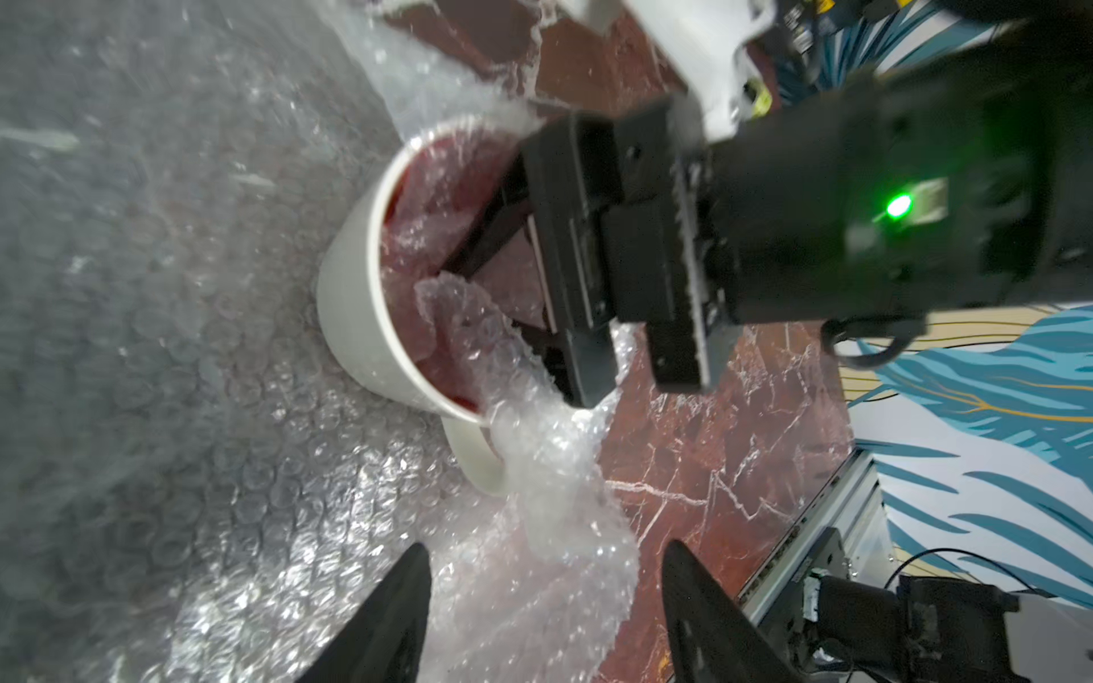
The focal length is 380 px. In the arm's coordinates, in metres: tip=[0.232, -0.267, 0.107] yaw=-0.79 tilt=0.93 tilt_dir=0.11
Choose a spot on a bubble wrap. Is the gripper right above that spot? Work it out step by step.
Bubble wrap: at (218, 489)
Going straight down, the gripper lands at: (409, 502)
Error right in the image ≈ -0.065 m
Error up in the image ≈ 0.011 m
Image right, in the arm's axes = (cos(yaw), sin(yaw)) = (cos(-0.79), sin(-0.79)) = (0.704, -0.710)
Image up, in the arm's axes = (-sin(yaw), cos(yaw)) = (0.710, 0.704)
Move = error right · image right + error up · image up = -0.065 · (0.704, -0.710) + 0.011 · (0.710, 0.704) = (-0.038, 0.054) m
New position = tip + move = (0.232, -0.267) + (-0.038, 0.054) = (0.194, -0.213) m
Distance to move = √((-0.038)² + 0.054²) = 0.066 m
Lined up (within 0.02 m)? 0.066 ≥ 0.02, so no
